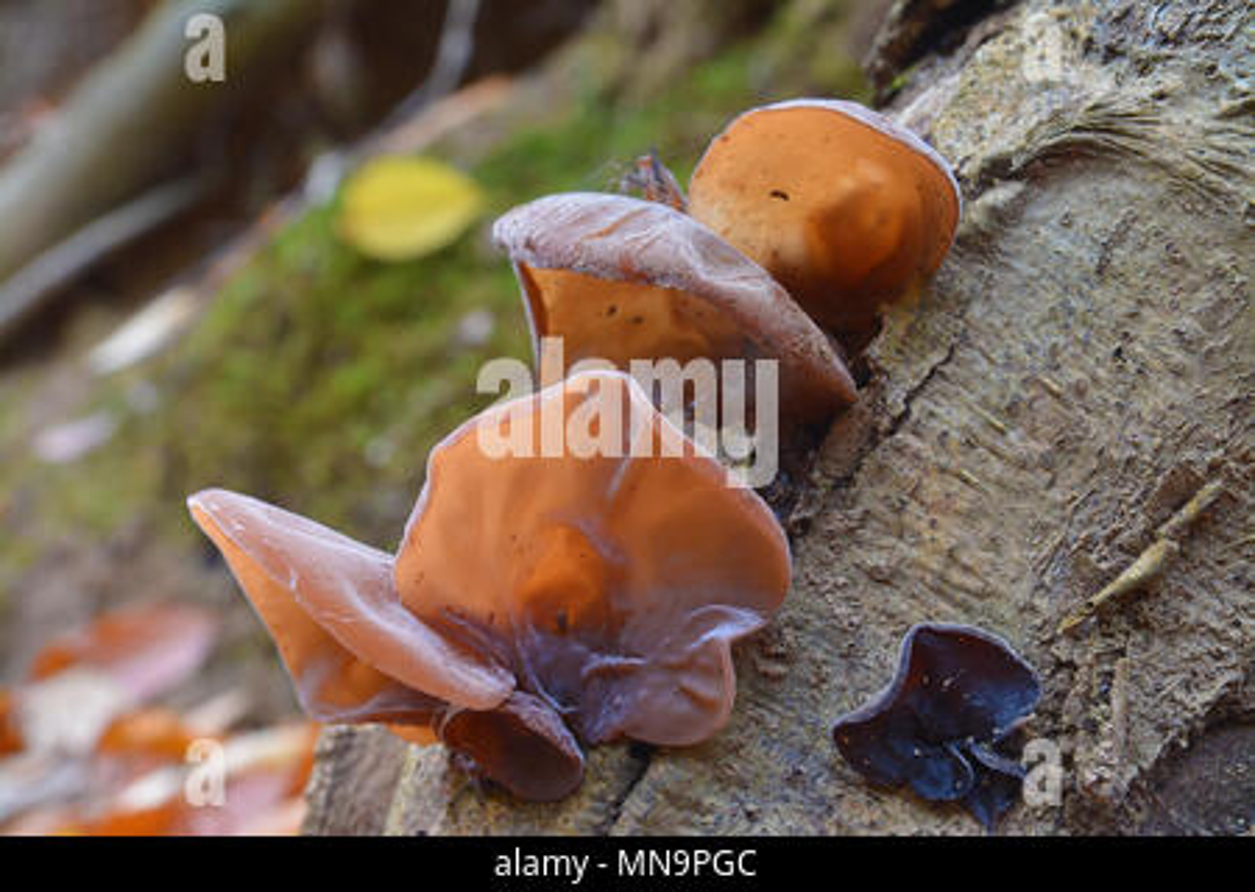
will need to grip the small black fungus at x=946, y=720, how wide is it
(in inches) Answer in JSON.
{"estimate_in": 0.8}
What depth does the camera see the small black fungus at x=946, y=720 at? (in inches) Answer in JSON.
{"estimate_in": 7.6}
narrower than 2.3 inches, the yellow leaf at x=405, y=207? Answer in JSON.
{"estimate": true}
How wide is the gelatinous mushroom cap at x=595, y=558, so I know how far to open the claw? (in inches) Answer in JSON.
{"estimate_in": 1.8}
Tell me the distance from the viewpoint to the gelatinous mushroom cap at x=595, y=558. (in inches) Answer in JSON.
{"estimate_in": 8.0}
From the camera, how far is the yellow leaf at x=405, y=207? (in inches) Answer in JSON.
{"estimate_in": 17.5}
